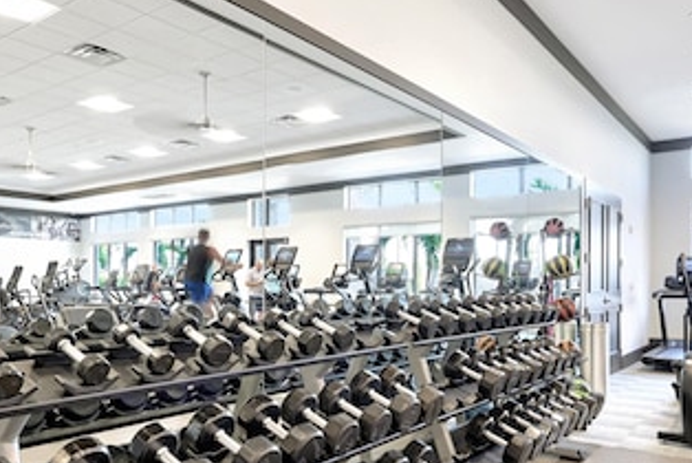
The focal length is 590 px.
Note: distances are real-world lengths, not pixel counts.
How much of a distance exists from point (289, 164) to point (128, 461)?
159 centimetres

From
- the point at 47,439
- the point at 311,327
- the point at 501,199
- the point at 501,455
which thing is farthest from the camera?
the point at 501,199

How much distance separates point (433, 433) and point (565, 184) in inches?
154

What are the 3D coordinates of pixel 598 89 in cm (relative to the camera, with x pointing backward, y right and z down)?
(-721, 307, -169)

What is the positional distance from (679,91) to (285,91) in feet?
21.2

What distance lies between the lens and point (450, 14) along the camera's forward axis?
408 centimetres

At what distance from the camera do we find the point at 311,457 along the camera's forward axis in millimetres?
2125

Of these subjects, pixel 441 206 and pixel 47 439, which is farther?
pixel 441 206

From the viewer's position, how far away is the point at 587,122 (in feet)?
23.0

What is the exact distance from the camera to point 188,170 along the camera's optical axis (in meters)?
2.76

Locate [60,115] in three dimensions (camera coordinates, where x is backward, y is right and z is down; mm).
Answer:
(-2466, -1148, -455)

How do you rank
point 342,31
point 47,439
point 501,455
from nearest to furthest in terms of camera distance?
point 47,439
point 342,31
point 501,455

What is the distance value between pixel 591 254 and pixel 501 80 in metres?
3.48

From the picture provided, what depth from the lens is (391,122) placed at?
12.1ft

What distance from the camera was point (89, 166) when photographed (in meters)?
2.52

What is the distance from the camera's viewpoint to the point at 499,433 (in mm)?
3512

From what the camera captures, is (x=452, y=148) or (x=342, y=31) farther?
(x=452, y=148)

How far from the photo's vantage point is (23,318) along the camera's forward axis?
6.97 ft

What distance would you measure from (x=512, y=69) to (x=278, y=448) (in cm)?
404

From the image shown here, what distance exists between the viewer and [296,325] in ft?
8.21

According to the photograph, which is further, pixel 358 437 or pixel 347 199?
pixel 347 199

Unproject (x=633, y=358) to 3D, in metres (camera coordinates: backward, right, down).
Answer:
(-8.94, 4.52, 2.01)

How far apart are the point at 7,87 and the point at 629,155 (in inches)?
342
